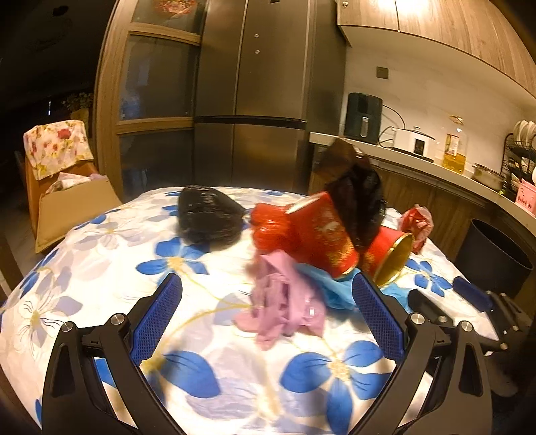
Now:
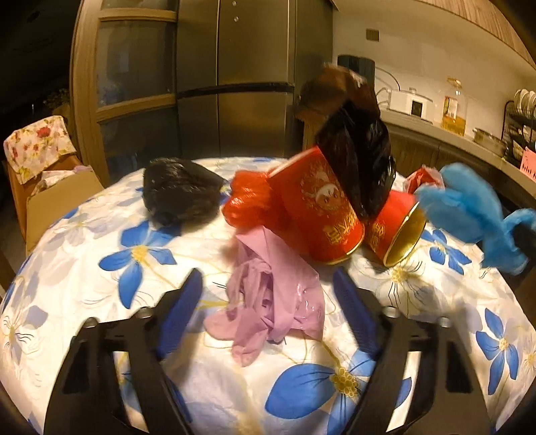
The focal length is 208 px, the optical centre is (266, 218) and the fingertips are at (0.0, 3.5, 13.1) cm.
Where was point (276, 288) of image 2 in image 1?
[292, 294]
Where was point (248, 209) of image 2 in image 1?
[271, 236]
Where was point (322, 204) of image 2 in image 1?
[327, 236]
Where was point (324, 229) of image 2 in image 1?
[327, 254]
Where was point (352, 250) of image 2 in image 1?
[348, 272]
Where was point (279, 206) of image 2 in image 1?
[294, 235]
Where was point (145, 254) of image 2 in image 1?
[181, 264]
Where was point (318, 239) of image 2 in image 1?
[322, 261]
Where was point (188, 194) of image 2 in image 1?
[220, 220]
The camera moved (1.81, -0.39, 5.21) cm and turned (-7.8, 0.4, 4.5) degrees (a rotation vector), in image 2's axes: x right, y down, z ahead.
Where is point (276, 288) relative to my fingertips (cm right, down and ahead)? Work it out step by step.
Match in image 1: (292, 294)
Lens distortion: too large to triangulate
Estimated depth: about 12.4 cm
Right of the camera = (x - centre x) * depth / focal length = (276 - 266) * 12.4 / 208 = 0.6 cm
Down from the camera = (y - centre y) * depth / focal length = (288 - 218) * 12.4 / 208 = 4.2 cm
Offset = (right, down, depth) - fingertips = (0.6, 4.2, 12.4) - (0.0, 3.5, 13.1) = (0.6, 0.7, -0.7) cm
Between the fingers? yes
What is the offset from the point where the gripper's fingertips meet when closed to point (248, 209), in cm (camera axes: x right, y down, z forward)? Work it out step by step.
Match in image 1: (271, 236)
Lens distortion: small
Corrected for the turn = (271, 236) rotated by (7.8, -0.4, -4.5) degrees = (270, 207)
Parallax in x = 270 - 248 = 22 px
Pixels from centre = 270 - 266 = 4 px
Depth = (focal length * move right - pixels from centre * move ahead) / parallax = (208 * 1.81 - 4 * 5.21) / 22 = (376.48 - 20.84) / 22 = 355.64 / 22 = 16.2 cm
Right of the camera = (x - centre x) * depth / focal length = (248 - 266) * 16.2 / 208 = -1.4 cm
Down from the camera = (y - centre y) * depth / focal length = (209 - 218) * 16.2 / 208 = -0.7 cm
Offset = (right, down, depth) - fingertips = (-1.4, -0.7, 16.2) - (0.0, 3.5, 13.1) = (-1.4, -4.2, 3.1) cm
Between the fingers? no
